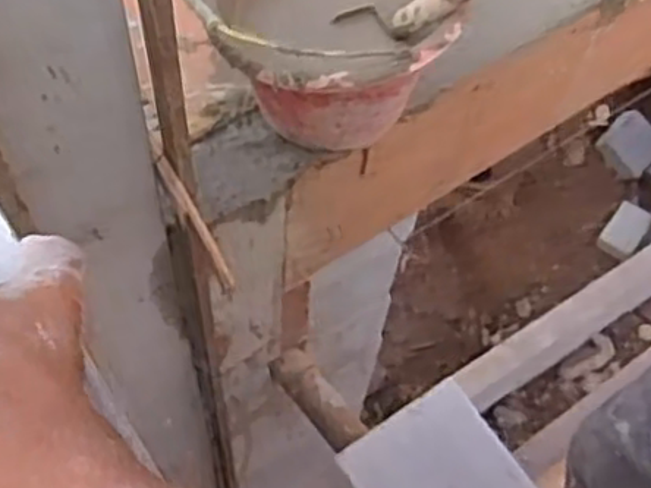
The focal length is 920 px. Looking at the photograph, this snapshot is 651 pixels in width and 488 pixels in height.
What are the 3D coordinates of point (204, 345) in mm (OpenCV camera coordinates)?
(-182, 152, 1369)

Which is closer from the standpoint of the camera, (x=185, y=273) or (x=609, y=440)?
(x=609, y=440)

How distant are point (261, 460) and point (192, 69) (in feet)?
4.018

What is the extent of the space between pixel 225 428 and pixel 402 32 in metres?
1.009

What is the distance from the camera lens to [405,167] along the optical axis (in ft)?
4.379

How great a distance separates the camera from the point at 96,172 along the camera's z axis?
0.895 metres

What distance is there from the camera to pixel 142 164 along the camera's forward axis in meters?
0.943

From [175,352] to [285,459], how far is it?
97.6cm

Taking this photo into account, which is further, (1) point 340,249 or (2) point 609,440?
(1) point 340,249

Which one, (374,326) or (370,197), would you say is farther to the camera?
(374,326)

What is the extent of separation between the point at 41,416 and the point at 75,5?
0.520 meters

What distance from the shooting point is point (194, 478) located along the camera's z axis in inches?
68.21

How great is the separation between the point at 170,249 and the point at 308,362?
62.8 cm

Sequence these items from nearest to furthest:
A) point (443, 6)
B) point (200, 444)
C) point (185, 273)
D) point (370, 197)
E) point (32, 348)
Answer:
point (32, 348) < point (443, 6) < point (185, 273) < point (370, 197) < point (200, 444)

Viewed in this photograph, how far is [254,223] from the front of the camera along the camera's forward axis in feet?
3.814

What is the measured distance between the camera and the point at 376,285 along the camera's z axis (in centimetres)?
173.3

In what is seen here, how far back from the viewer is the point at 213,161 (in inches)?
45.32

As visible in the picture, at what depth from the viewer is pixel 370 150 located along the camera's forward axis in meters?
1.225

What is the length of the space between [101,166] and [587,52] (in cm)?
86.9

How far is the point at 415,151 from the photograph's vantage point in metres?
1.314

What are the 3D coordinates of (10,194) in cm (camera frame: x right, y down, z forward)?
(-27.4, -4.3, 78.1)

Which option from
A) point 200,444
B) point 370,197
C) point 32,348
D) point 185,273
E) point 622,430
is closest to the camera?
point 32,348

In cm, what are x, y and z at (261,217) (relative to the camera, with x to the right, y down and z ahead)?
(-8.1, -3.4, 116.0)
